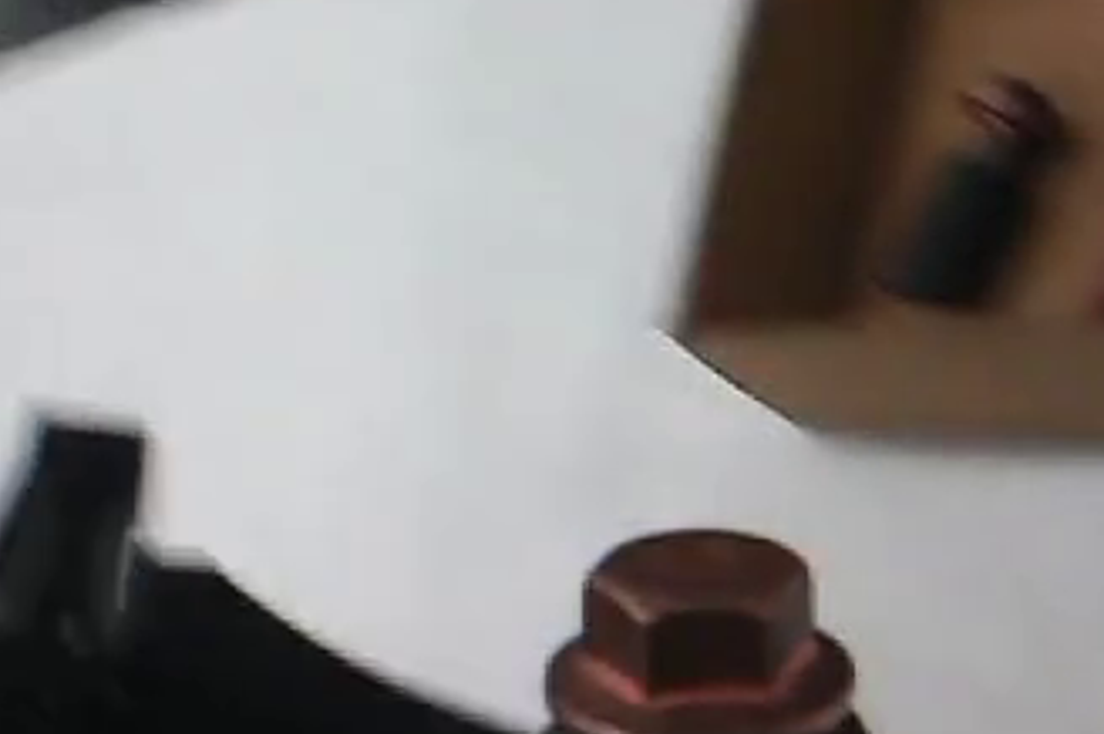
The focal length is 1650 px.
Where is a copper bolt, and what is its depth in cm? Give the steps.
Location: (698, 651)
Edges: (577, 641), (833, 641)
Apparent size = 833 - 577 = 256 px
Real size ≈ 1.6 cm
Distance from the camera = focal length × real size / apparent size = 1650 × 1.6 / 256 = 10.3 cm
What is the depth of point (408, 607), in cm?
45.1
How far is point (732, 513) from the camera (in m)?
0.390
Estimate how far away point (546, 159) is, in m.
0.501
